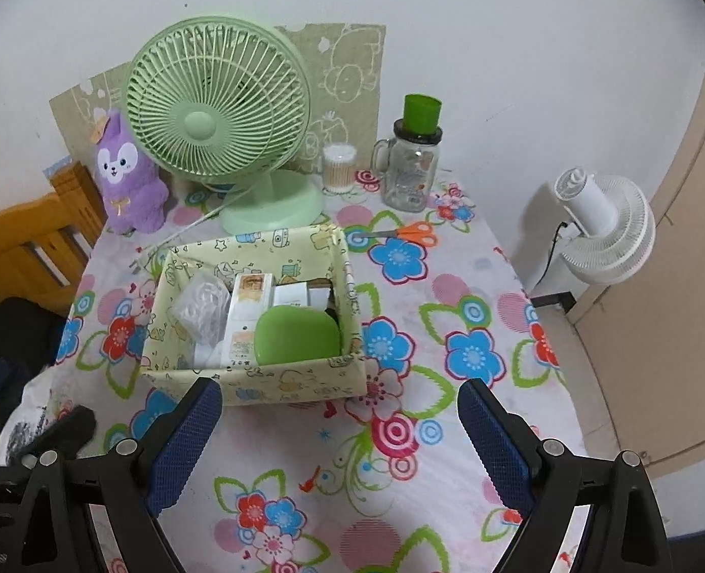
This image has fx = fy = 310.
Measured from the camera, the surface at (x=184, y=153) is 0.280 m away.
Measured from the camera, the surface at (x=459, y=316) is 0.381 m away.
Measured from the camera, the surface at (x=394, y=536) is 0.225 m away.
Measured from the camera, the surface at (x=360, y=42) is 0.382 m away.
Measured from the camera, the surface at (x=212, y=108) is 0.239 m away.
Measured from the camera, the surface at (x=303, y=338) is 0.295 m away.
